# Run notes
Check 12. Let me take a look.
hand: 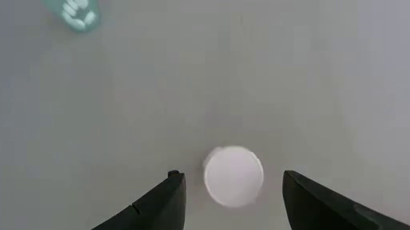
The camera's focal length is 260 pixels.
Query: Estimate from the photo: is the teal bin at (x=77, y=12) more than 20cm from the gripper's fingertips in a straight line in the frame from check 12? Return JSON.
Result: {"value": false}
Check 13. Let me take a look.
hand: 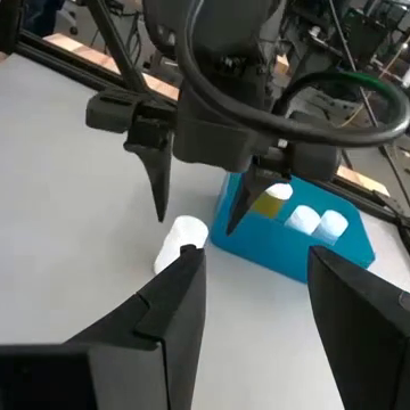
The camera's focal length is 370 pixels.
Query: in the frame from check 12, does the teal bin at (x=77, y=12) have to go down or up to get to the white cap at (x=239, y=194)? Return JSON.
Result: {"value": "down"}
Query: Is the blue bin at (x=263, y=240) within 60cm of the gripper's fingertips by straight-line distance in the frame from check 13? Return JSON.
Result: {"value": true}
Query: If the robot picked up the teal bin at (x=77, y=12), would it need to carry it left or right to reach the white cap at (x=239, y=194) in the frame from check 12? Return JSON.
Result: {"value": "right"}
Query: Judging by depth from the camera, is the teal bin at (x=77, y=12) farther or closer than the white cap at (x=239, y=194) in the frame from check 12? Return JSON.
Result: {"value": "farther"}
